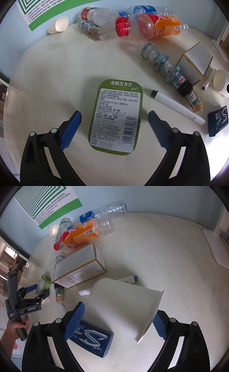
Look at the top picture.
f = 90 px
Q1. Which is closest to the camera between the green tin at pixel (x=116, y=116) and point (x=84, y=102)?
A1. green tin at pixel (x=116, y=116)

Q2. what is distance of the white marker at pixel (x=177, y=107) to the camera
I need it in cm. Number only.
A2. 10.3

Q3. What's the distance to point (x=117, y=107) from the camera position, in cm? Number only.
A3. 9.7

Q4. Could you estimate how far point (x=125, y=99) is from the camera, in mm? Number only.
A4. 100

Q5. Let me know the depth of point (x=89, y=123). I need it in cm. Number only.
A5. 11.5

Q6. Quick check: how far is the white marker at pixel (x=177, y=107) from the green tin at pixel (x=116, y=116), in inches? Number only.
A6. 3.5

